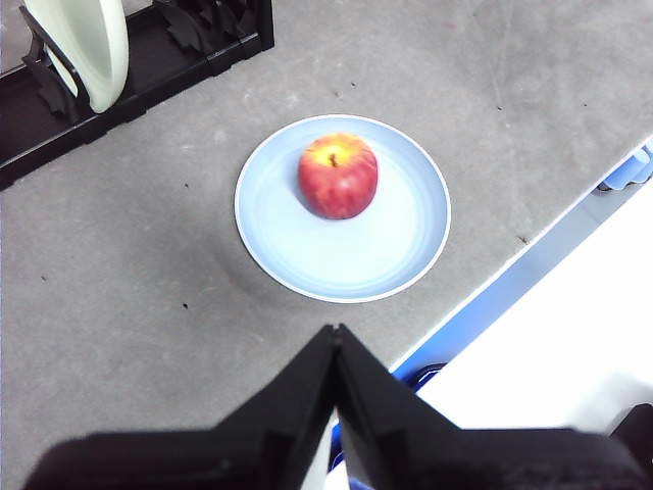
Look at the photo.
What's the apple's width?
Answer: 7.3 centimetres
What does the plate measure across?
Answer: 19.8 centimetres
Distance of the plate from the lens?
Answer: 43.4 centimetres
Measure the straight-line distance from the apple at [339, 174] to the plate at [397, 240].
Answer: 8.4 centimetres
